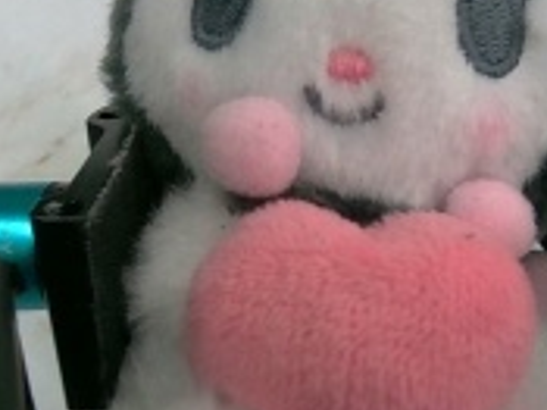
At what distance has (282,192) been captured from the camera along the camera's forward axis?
0.280 ft

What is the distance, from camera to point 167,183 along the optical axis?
97 millimetres

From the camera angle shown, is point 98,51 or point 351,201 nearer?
point 351,201

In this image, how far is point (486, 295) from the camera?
2.81 inches

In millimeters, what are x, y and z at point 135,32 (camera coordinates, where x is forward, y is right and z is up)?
(91, -18, 23)

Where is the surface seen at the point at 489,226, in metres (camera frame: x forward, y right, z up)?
(0.081, 0.026, -0.003)

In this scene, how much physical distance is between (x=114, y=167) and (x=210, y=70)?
18 mm

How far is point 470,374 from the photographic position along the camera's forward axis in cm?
6.9

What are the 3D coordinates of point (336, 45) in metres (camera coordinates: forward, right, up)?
(0.080, 0.008, 0.019)

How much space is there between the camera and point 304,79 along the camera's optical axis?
0.08 m

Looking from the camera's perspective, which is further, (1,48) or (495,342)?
(1,48)

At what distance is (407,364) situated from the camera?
0.07 m

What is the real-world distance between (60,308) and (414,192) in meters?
0.04

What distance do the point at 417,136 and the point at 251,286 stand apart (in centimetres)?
2.7

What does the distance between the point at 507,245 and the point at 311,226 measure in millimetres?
25

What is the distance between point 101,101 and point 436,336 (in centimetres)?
17.9

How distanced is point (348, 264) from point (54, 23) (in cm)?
20.5

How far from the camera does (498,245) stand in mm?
77

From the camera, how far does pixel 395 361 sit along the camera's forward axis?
6.9 cm

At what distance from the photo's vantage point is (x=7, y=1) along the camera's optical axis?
249mm
